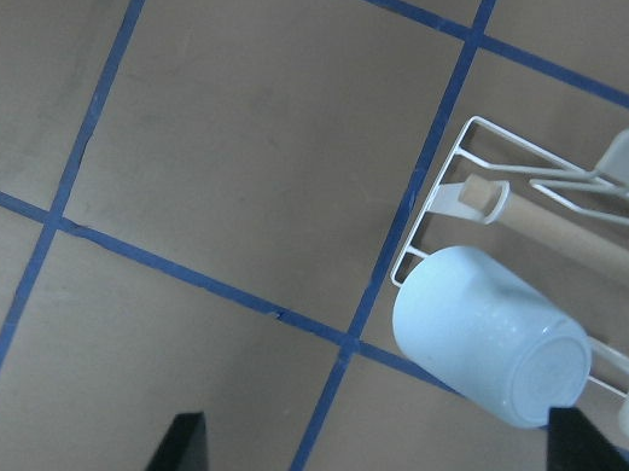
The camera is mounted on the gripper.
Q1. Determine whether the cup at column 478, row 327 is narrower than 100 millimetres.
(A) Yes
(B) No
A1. A

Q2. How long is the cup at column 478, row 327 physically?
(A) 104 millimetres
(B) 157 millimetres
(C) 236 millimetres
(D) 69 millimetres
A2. A

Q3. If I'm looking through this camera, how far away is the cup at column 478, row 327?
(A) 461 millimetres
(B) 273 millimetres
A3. B

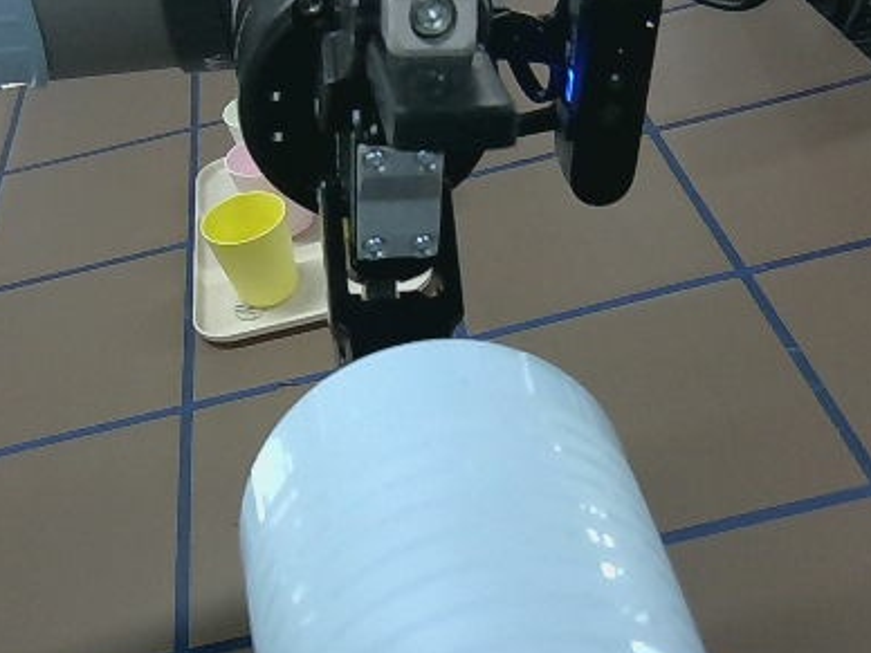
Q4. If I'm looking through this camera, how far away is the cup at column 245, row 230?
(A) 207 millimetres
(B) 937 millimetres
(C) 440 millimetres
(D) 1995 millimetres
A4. B

